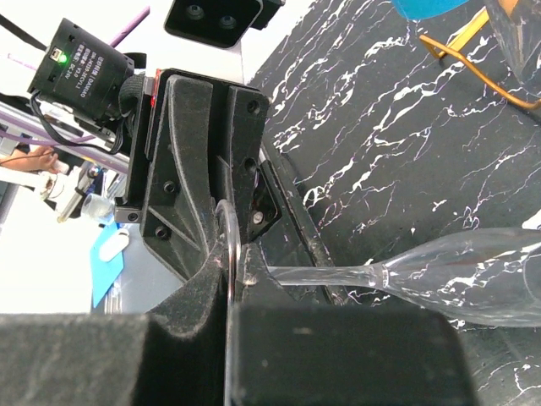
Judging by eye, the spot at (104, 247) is 965 mm from the camera.
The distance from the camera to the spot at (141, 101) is 200 mm.
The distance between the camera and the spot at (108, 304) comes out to 881 mm.
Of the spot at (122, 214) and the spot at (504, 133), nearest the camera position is the spot at (122, 214).
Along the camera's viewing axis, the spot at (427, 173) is 390 mm out.
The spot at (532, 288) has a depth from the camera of 276 mm.
